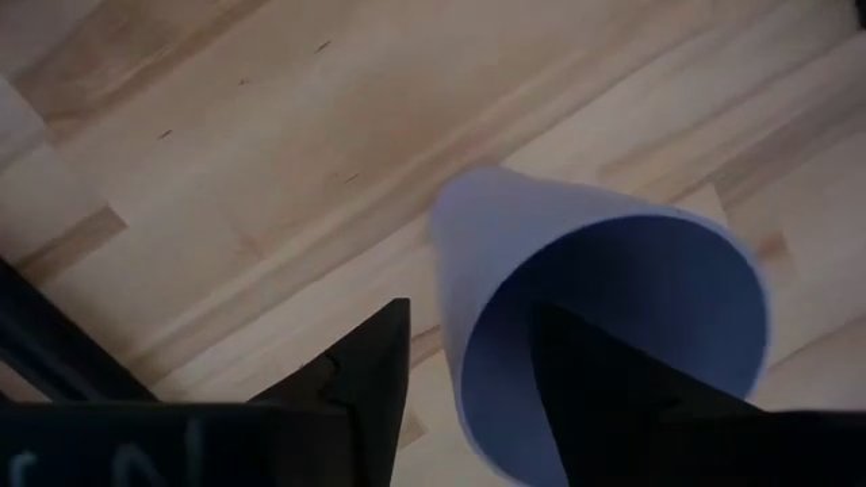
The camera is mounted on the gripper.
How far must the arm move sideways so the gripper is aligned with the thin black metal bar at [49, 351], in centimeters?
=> Around 18.7 cm left.
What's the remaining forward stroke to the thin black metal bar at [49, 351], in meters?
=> 0.073 m or so.
